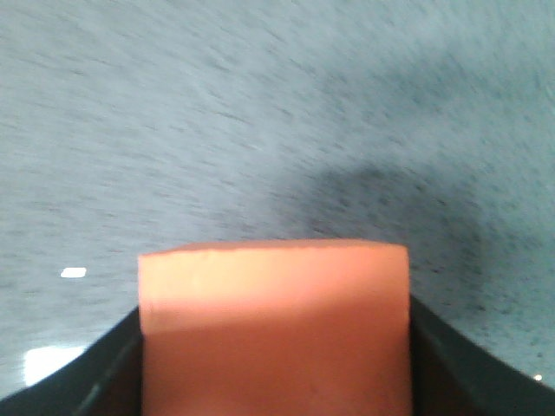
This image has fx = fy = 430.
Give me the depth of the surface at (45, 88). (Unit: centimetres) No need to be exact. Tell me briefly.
Around 23 centimeters.
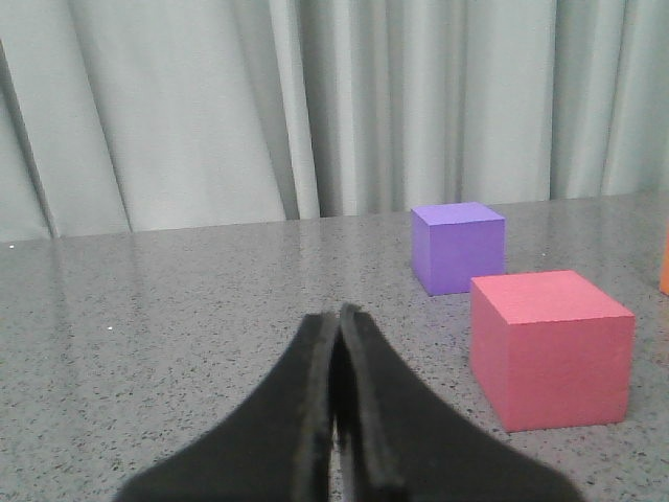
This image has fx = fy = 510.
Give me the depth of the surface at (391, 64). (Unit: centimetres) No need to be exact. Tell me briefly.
Around 65 centimeters.
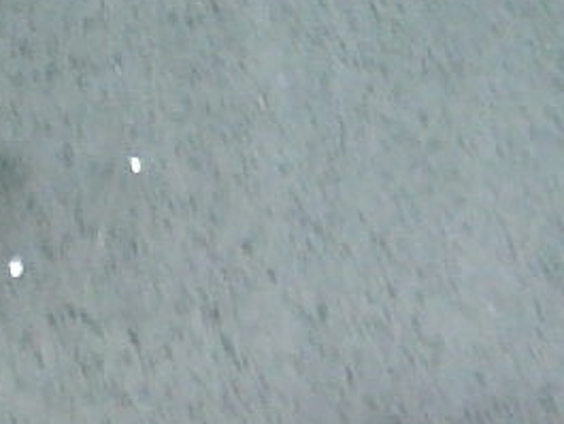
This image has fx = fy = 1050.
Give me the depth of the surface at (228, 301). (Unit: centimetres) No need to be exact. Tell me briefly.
Around 36 centimeters.
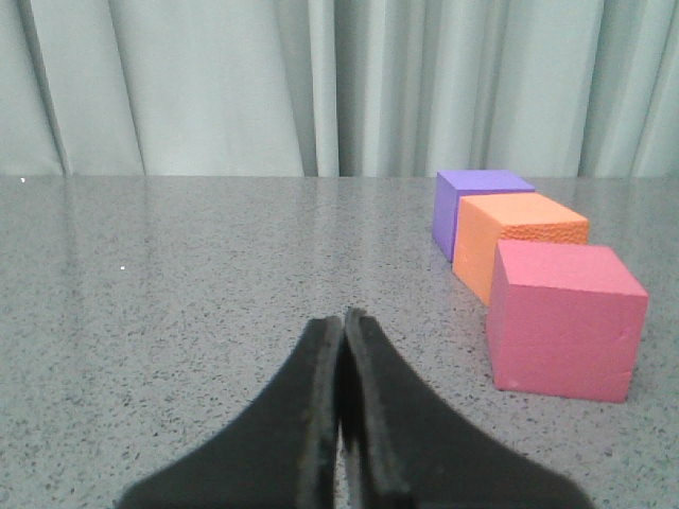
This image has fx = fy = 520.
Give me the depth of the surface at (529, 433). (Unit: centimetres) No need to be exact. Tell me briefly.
Around 23 centimeters.
